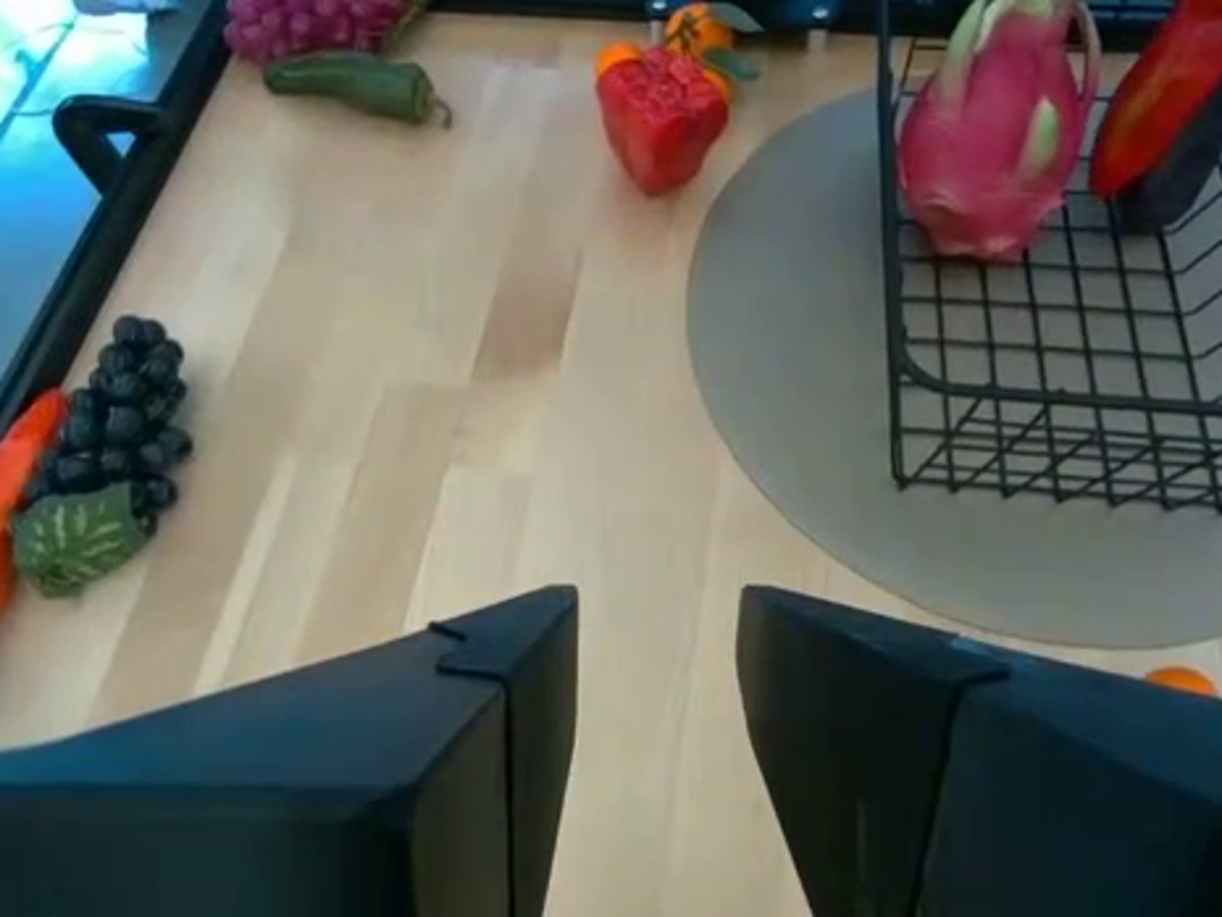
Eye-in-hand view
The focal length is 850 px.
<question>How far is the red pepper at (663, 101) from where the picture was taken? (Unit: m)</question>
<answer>Looks like 0.474m.</answer>
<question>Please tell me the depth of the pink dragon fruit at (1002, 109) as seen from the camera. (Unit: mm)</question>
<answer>Around 405mm.</answer>
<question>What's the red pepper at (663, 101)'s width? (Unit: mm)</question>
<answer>Close to 67mm.</answer>
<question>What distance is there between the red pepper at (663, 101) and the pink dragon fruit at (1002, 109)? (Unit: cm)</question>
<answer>That's roughly 17.4cm.</answer>
